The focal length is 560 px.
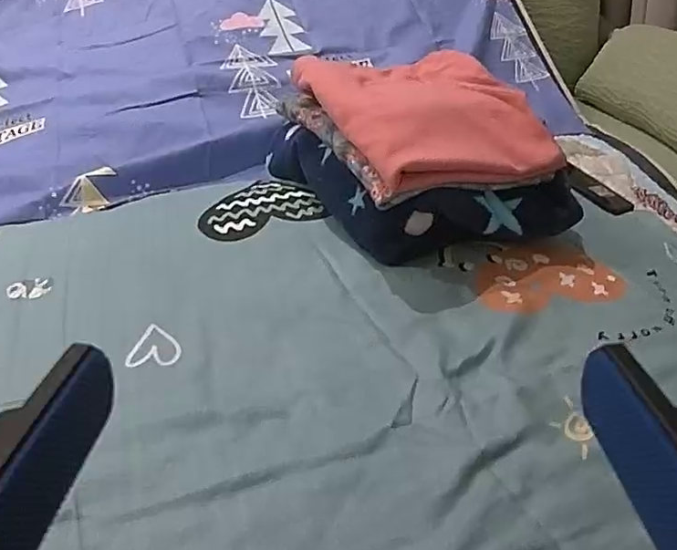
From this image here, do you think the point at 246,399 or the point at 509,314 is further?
the point at 509,314

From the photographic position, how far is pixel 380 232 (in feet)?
1.562

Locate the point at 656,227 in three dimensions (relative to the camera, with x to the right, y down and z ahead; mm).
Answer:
(412, -50, 643)

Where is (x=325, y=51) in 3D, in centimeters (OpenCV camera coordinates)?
(-2.6, -41.6, 98.8)

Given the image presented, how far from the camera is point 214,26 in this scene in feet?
3.154

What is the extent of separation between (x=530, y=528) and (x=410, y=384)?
0.131 metres

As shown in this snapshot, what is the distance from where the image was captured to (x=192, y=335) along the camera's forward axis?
16.20 inches

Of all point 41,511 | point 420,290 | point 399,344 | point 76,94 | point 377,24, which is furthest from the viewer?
point 377,24

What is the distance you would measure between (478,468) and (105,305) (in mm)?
315

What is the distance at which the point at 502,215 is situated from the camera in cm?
48.4

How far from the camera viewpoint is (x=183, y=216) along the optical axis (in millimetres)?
563

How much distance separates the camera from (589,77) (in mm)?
1221

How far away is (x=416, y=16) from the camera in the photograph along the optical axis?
1074mm

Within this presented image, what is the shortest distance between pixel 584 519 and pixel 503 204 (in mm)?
293

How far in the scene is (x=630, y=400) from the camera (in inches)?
3.64

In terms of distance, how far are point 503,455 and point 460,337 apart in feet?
0.362

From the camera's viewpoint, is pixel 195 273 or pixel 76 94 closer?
pixel 195 273

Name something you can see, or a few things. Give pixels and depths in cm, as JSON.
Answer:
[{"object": "teal sheet", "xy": [276, 393], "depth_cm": 36.6}, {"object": "purple tree-print sheet", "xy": [150, 45], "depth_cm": 92.4}]
